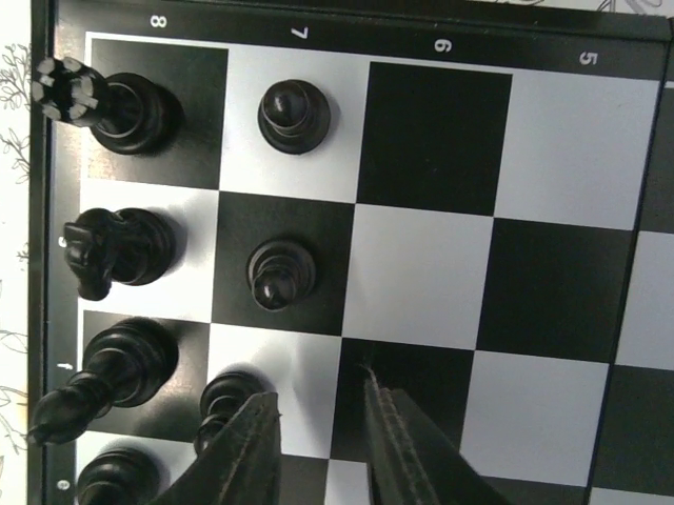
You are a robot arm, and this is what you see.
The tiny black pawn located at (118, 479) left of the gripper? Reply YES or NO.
YES
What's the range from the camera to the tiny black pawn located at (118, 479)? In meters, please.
0.106m
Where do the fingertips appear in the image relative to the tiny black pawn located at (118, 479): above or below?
above
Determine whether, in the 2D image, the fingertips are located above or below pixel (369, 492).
above
